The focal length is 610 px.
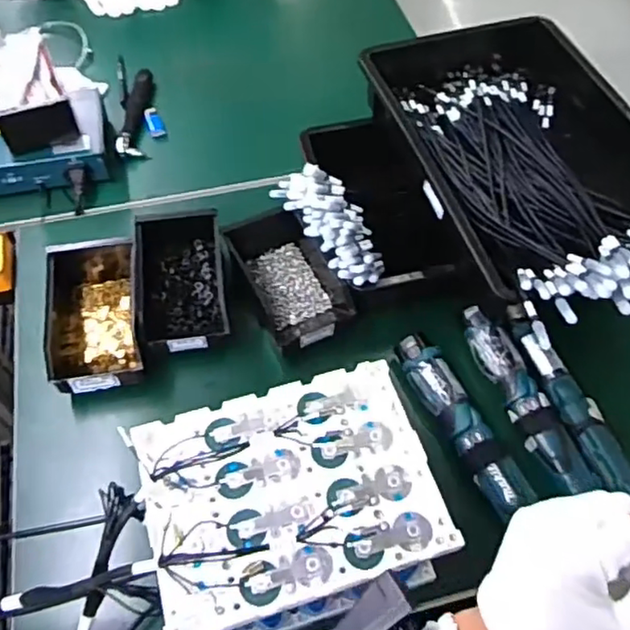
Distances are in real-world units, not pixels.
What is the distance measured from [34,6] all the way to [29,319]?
75.3cm

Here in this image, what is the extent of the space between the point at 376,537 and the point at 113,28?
3.424 feet

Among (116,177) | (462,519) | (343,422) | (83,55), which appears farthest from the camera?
(83,55)

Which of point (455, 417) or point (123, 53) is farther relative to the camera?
point (123, 53)

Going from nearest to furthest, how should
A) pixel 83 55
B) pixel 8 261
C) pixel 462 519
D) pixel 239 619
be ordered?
pixel 239 619 → pixel 462 519 → pixel 8 261 → pixel 83 55

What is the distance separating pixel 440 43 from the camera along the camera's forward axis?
0.871 metres

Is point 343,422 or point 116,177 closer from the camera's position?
point 343,422

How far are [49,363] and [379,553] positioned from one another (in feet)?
1.354

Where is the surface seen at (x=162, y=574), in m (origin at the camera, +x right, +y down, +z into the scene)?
(-0.115, 0.196, 0.462)

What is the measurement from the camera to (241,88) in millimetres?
1052

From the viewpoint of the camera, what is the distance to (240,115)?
1.019 meters

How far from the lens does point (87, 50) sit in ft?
3.502

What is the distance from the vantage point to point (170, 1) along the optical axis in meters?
1.176

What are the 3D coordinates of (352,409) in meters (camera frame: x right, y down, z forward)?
(0.034, 0.085, 0.550)

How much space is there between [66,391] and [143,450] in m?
0.220

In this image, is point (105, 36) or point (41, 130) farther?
point (105, 36)

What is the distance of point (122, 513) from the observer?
1.653 ft

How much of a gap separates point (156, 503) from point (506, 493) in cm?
34.3

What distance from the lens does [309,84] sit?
107.0 centimetres

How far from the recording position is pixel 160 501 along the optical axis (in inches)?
19.42

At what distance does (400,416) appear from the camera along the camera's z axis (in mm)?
547

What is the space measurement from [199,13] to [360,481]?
1008 millimetres

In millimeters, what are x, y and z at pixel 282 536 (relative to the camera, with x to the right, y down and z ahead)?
(-26, 177, 488)
